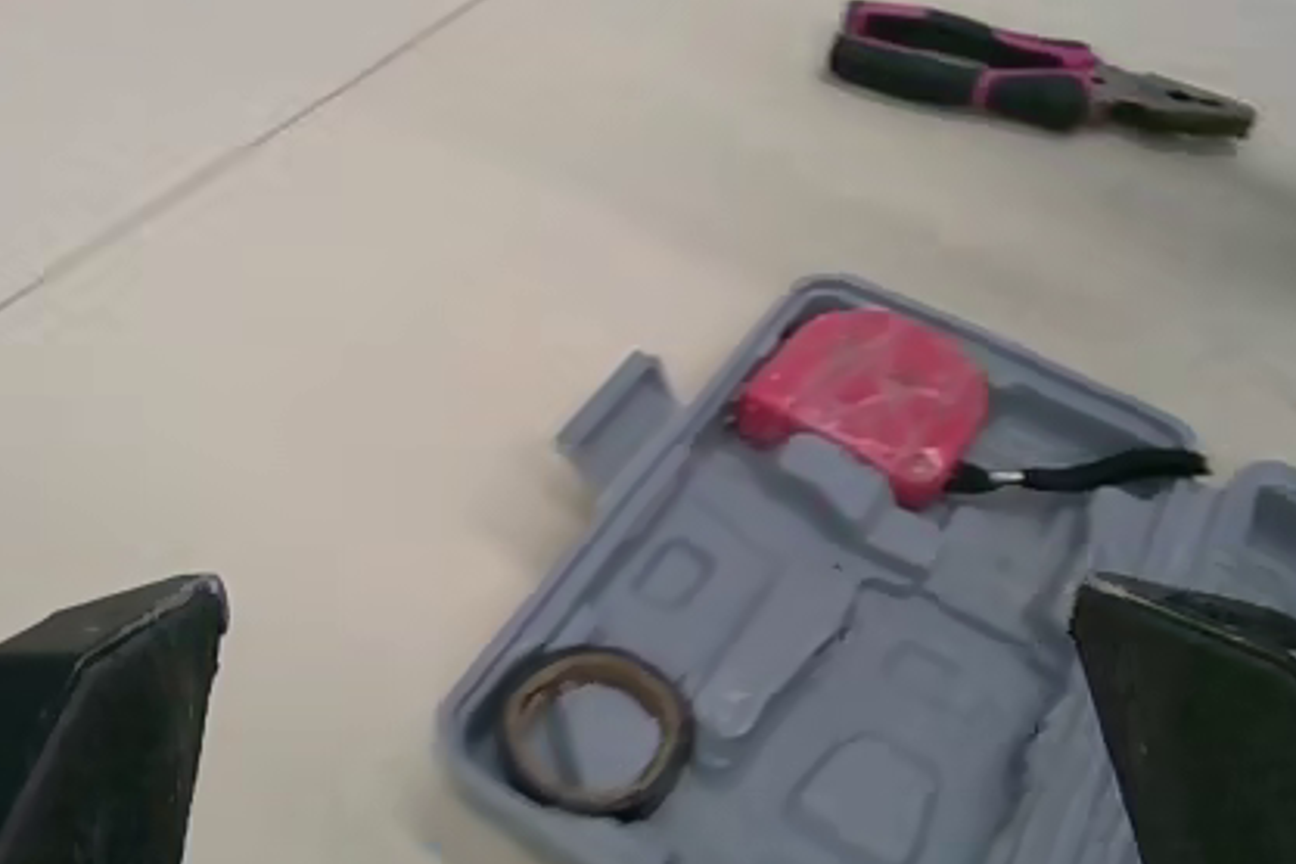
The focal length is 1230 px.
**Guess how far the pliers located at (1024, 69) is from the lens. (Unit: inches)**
~17.7 in.

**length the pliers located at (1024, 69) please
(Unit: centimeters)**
~15.3 cm.

